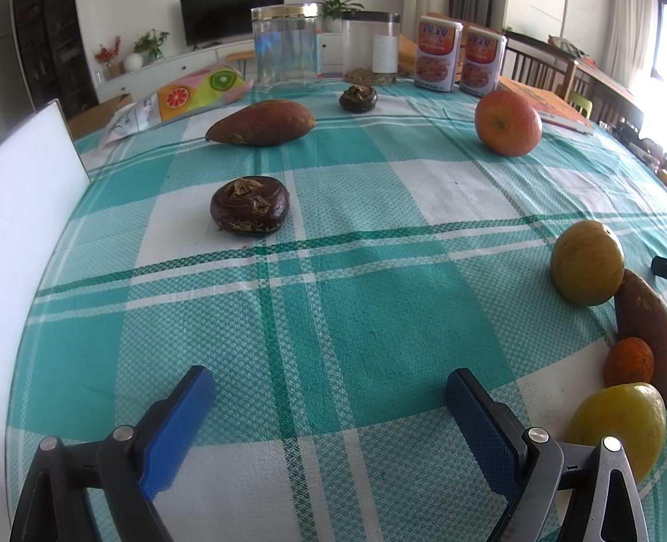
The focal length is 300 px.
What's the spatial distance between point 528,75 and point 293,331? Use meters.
2.433 meters
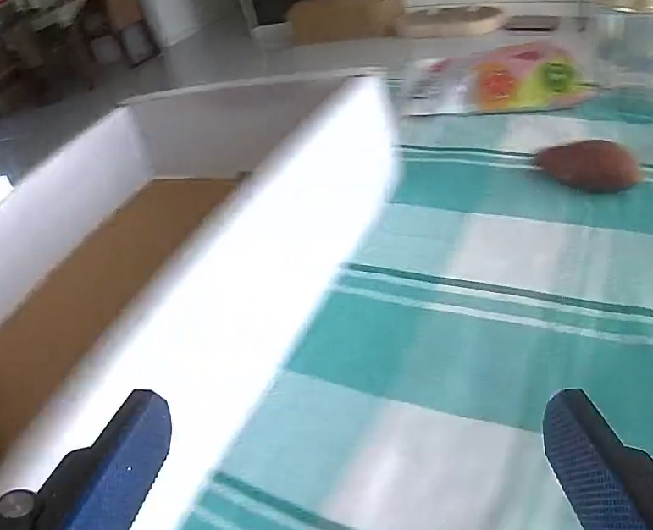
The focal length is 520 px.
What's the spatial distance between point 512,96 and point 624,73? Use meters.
0.128 meters
